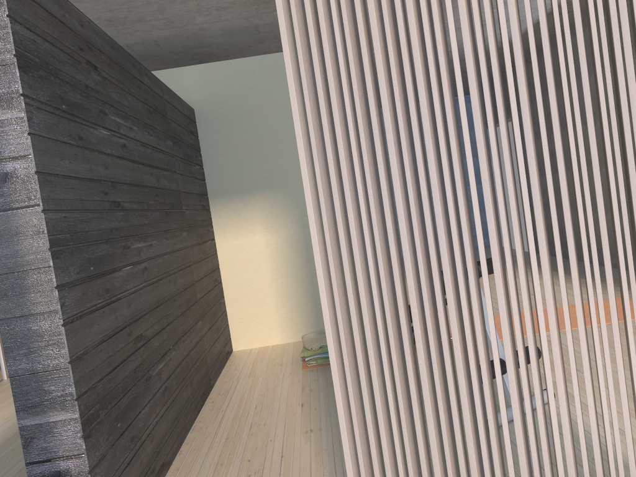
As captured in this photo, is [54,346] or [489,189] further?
[54,346]

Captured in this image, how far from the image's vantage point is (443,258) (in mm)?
1305

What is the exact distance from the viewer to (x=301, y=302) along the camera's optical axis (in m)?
4.86

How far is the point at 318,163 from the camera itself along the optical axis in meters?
1.29

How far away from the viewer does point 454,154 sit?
1.29 meters

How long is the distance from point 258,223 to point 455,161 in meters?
3.63

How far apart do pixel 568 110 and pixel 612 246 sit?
5457 mm

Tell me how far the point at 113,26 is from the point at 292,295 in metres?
2.62

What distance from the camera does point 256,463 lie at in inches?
102

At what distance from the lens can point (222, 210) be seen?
4.81 meters

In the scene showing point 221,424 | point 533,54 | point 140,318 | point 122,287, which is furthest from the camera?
point 221,424

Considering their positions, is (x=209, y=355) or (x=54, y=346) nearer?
(x=54, y=346)

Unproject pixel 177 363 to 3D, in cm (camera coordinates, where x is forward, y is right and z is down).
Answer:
(308, -78, 70)

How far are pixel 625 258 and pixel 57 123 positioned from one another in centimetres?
571

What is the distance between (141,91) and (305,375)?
7.00 feet

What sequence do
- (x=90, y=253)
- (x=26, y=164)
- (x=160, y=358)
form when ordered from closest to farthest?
(x=26, y=164) < (x=90, y=253) < (x=160, y=358)

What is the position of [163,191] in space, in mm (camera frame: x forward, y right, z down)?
(3319, -934, -283)

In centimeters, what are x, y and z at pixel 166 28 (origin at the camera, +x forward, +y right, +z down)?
(447, -123, -171)

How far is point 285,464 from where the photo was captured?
2.53 meters

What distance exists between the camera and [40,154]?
1.83m

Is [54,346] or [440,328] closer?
[440,328]

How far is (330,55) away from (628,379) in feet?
8.48

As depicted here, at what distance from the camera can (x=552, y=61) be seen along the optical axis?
4.32 ft
